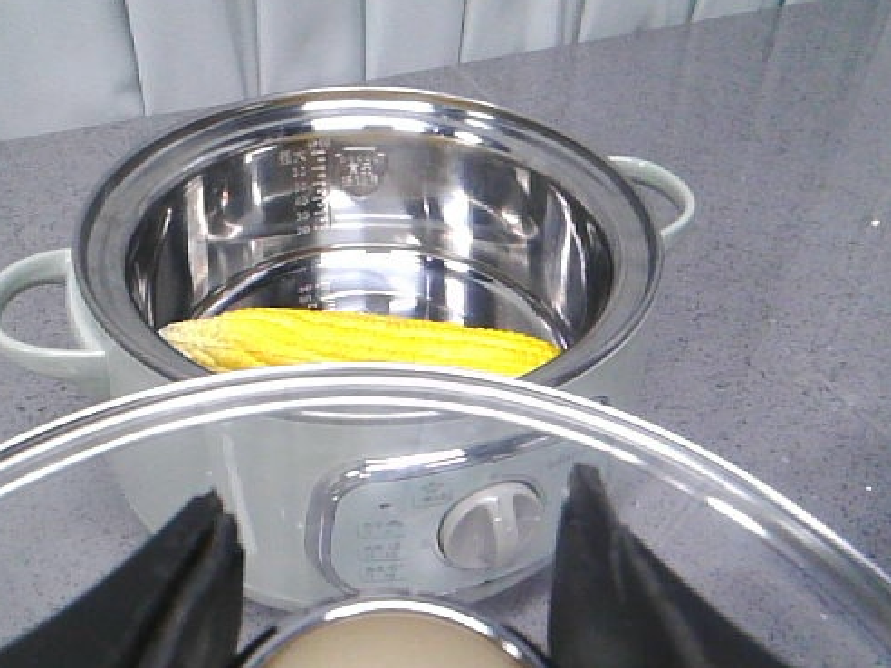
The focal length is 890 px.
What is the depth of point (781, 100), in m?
0.769
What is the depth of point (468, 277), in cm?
46.3
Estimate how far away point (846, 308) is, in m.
0.552
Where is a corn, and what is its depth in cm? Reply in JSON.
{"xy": [247, 337], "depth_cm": 37.4}
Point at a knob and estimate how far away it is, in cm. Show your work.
Pixel: (489, 527)
Edges: (442, 551), (541, 502)
Size in pixels = √((541 - 442)² + (551 - 502)²) = 110 px
Physical size ≈ 3.9 cm
Depth = focal length × physical size / size in pixels = 890 × 3.9 / 110 = 31.6 cm
